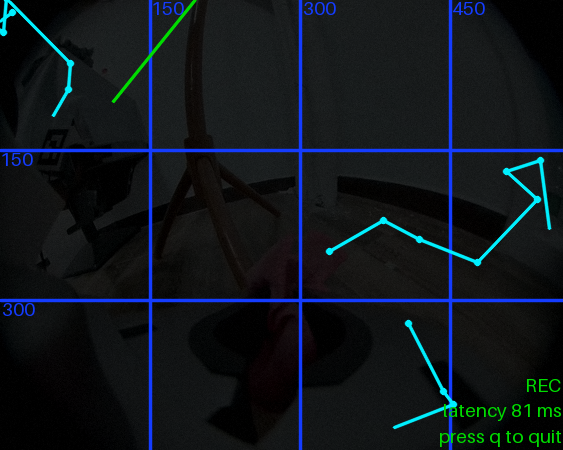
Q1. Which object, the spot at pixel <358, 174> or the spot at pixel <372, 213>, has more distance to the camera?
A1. The spot at pixel <358, 174>.

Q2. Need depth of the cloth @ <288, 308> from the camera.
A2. Approximately 9.2 cm.

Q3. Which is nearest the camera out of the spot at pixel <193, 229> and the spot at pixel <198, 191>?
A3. The spot at pixel <198, 191>.

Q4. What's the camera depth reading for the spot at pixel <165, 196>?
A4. Approximately 62.8 cm.

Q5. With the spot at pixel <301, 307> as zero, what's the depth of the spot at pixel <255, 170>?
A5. Approximately 72.0 cm.

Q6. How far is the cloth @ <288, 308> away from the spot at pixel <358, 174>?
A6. Approximately 66.0 cm.

